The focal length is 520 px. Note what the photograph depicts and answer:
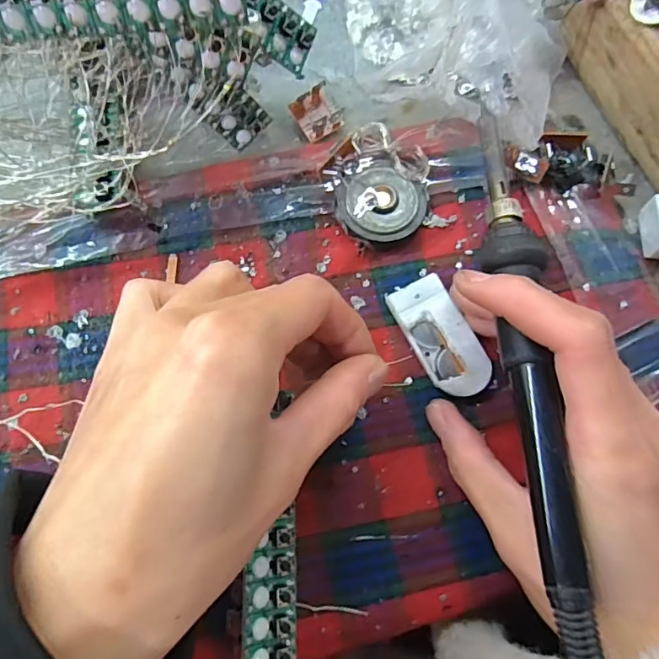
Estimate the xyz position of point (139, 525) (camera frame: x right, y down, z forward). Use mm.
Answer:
(-41, 42, 114)

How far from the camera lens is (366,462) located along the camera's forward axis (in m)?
0.210

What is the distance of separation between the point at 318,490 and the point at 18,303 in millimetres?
150

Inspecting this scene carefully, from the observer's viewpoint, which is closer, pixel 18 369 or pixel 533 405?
pixel 533 405

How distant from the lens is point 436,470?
8.28 inches

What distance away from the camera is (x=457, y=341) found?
0.704ft

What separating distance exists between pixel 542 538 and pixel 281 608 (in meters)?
0.092

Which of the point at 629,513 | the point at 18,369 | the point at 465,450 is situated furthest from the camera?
the point at 18,369

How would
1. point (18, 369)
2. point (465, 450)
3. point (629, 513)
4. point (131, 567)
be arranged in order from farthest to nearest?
point (18, 369)
point (465, 450)
point (629, 513)
point (131, 567)

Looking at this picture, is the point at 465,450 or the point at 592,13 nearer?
the point at 465,450

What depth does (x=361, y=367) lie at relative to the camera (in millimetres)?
166

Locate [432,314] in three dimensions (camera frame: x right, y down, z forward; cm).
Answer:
(4.2, -0.6, 21.8)

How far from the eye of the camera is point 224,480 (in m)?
0.120

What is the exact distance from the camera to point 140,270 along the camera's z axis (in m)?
0.226

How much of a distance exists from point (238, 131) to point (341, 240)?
0.226 feet

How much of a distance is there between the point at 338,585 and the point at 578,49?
26.1 centimetres

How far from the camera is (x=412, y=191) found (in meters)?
0.227

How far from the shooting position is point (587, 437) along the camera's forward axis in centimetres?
15.9

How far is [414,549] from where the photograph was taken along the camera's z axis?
0.663ft

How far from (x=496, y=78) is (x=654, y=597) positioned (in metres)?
0.190

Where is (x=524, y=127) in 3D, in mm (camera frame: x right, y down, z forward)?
(80, -84, 215)

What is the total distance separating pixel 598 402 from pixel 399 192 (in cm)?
11.7
